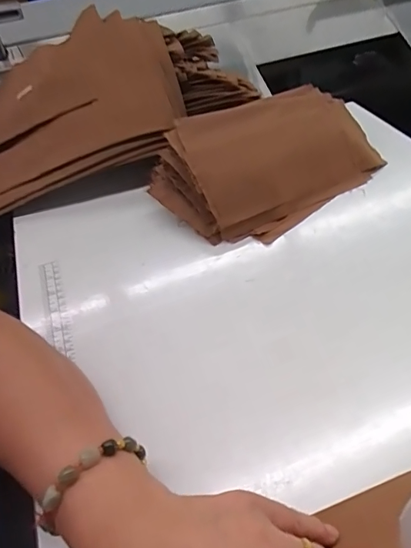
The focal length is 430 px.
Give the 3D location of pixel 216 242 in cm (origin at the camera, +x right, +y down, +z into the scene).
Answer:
(1.2, -3.4, 47.6)

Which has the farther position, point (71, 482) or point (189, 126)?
point (189, 126)

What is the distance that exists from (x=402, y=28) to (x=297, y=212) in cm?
70.5

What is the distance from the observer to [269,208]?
48.4 cm

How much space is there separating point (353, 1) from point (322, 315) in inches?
31.37

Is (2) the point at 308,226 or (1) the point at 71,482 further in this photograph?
(2) the point at 308,226

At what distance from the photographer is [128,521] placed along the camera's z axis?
0.24 meters

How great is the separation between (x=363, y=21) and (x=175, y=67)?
59.8cm

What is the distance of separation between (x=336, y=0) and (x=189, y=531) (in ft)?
3.50

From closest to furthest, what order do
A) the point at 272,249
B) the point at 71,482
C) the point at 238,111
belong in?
the point at 71,482 → the point at 272,249 → the point at 238,111

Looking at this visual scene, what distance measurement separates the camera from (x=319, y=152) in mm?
516

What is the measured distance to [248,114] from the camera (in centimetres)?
51.7

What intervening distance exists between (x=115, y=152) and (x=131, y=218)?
8.6 cm

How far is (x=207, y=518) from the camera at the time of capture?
236mm

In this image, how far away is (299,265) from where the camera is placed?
0.49m

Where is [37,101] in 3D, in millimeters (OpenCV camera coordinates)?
(-227, -232, 583)

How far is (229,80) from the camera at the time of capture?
1.918 ft

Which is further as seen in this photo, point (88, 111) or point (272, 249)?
point (88, 111)

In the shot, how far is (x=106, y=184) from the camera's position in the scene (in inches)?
21.49

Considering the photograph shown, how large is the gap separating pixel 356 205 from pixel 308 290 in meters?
0.12

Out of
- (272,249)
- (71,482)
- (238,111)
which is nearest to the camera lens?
(71,482)

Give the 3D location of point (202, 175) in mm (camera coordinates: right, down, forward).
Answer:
(-3, -108, 473)

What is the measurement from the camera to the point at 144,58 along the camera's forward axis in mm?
572
